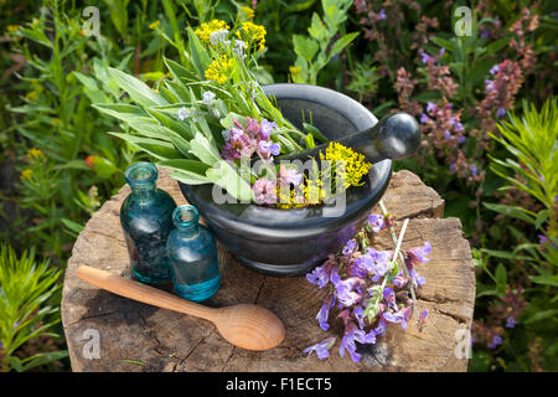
The 3D distance between the flowering purple plant at x=367, y=289 and the tree stump at x=289, y=299 comes to 8 centimetres.
The Euclidean distance from the stone pestle at x=375, y=140 to the wooden spoon at x=225, y=318 measures 18 centimetres.
From point x=448, y=288 to the teal glass bottle at x=146, y=223 it is 25 centimetres.
In this image, the depth of the stone pestle is roughly 63 centimetres.
The wooden spoon is at a depth of 68 centimetres.
Looking through the camera, the teal glass bottle at x=146, y=223 is about 69 centimetres away.
From where the picture was taken, the tree stump is about 71 centimetres away.
